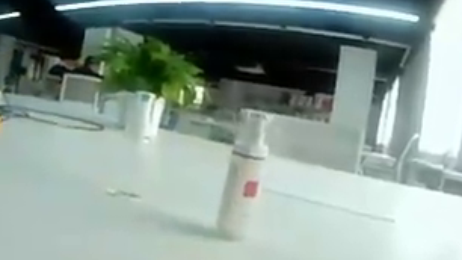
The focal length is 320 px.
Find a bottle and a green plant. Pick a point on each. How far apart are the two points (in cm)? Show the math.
Bottle: pixel (243, 183), depth ≈ 28.6 cm
Green plant: pixel (148, 65), depth ≈ 94.4 cm
Offset across the image ≈ 28.9 cm
Depth offset = 94.4 − 28.6 = 65.8 cm
Total distance = √(offset across the image² + depth offset²) = √(28.9² + 65.8²) = 71.9 cm
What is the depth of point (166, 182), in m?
0.472
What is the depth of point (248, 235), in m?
0.308
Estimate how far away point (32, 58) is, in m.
4.553
